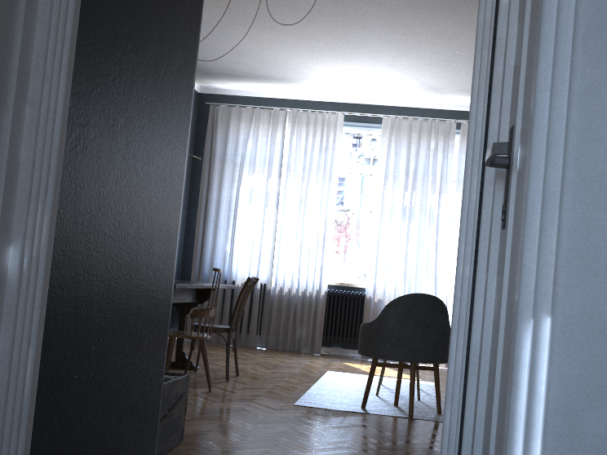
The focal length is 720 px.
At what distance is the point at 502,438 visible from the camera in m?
1.27

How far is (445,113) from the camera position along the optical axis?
8362 millimetres

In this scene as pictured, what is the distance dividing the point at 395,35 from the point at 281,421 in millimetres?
3600

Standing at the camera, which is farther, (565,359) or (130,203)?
(130,203)

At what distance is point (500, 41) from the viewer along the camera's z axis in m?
1.60

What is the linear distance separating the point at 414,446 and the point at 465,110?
5.34 metres

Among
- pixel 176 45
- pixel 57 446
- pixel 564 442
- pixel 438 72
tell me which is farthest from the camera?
pixel 438 72

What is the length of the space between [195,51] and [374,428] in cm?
240

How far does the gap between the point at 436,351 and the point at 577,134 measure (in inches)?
165

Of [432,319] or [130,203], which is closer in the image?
[130,203]

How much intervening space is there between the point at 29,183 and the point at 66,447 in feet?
2.66

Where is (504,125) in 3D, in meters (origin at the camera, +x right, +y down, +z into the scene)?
(0.43, -0.22, 1.53)

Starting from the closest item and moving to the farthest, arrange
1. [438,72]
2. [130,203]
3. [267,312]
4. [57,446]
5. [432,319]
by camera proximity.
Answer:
[57,446]
[130,203]
[432,319]
[438,72]
[267,312]

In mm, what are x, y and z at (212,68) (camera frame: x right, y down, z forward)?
(-972, -1710, 7875)

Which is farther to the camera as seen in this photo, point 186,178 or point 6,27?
point 186,178

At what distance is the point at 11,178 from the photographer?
1.71 metres

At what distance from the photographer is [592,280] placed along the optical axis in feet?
2.08

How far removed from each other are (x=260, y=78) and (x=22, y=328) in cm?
665

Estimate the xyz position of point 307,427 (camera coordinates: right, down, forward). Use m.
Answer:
(0.03, 1.13, 4.04)

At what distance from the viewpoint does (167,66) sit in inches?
104

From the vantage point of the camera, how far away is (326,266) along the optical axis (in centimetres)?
823

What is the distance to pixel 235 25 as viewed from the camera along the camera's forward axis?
21.2 feet

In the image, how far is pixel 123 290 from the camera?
7.88ft
